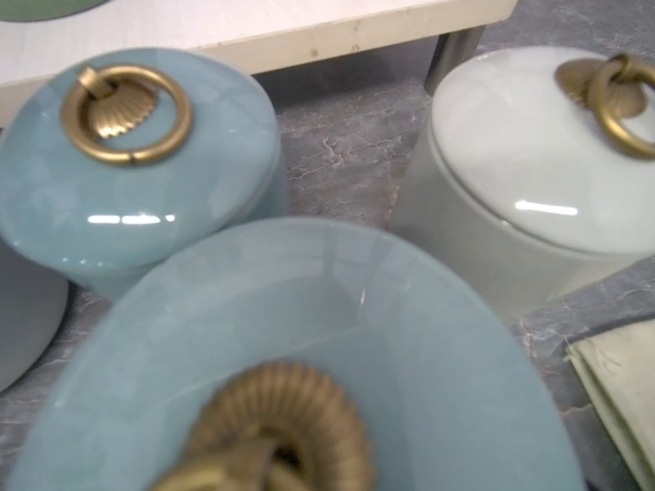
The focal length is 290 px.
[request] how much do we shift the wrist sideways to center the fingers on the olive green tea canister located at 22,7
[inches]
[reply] It comes to 5.0 inches left.
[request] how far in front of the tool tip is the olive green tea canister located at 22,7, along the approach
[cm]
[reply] It's 8.6 centimeters.
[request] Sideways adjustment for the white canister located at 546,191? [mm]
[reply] It comes to 52 millimeters right.
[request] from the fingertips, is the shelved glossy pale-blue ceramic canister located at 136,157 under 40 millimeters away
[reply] No
